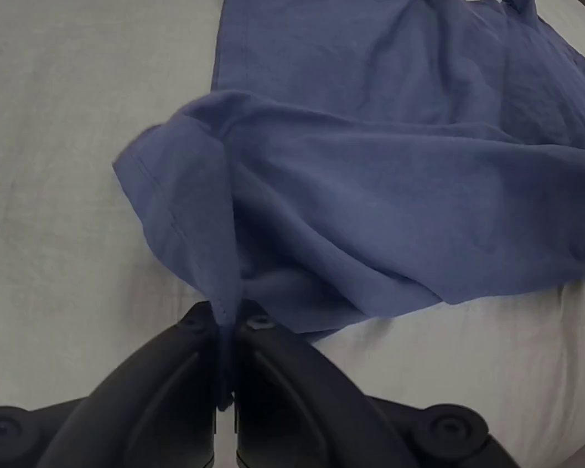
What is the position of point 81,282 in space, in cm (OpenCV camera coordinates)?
(-10.2, 2.8, 13.2)

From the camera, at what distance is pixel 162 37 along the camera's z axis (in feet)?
0.642

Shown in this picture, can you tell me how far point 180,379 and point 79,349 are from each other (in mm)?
90

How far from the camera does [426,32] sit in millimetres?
240

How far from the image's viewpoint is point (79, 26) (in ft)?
0.620

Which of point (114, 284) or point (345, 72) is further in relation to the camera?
point (345, 72)

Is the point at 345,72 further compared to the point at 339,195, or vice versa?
the point at 345,72

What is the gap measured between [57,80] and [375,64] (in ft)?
0.800

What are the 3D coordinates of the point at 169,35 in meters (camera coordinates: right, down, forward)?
(-0.092, -0.154, 0.198)

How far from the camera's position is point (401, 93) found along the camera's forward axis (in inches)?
8.08

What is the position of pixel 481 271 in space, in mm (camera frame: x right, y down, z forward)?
(113, 26, 170)

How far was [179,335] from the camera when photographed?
8.7 cm

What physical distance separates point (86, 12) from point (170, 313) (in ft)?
0.926

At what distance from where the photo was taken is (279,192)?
161 mm

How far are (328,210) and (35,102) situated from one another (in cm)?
21.4

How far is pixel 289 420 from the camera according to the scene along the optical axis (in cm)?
6.9

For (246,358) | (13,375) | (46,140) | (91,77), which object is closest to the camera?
(246,358)

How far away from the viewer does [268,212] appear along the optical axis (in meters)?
0.153

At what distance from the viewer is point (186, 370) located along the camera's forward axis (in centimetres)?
7.5

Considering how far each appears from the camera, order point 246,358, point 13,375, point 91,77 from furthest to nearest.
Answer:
point 91,77, point 13,375, point 246,358

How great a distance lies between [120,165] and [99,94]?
6.9 cm

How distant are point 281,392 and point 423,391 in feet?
0.368
